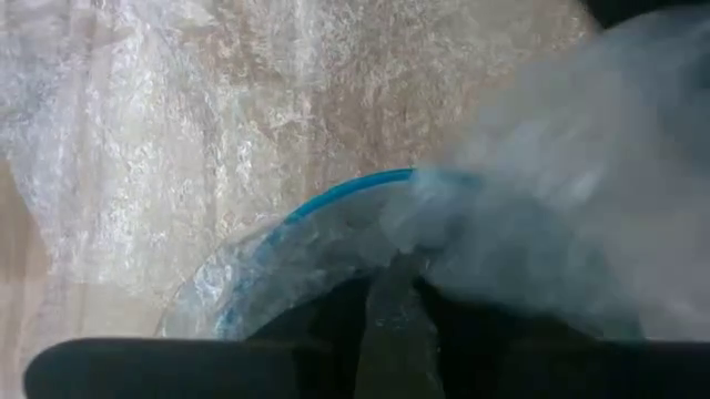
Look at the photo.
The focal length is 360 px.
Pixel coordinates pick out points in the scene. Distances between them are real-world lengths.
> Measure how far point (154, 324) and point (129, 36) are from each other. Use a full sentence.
The estimated distance from point (129, 36) to point (154, 324) is 0.154 m.
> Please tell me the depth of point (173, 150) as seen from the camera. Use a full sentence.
Relative to the camera, point (173, 150) sits at a depth of 0.184 m.
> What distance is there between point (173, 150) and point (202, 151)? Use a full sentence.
The straight-line distance between point (173, 150) and point (202, 151) is 0.016 m.
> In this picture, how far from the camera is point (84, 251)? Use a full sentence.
The camera is separated from point (84, 251) by 0.185 m.
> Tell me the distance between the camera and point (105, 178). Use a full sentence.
From where the picture was taken, point (105, 178) is about 0.187 m away.
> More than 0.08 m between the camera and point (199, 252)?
yes
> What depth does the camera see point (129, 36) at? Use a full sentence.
Looking through the camera, point (129, 36) is about 0.195 m away.
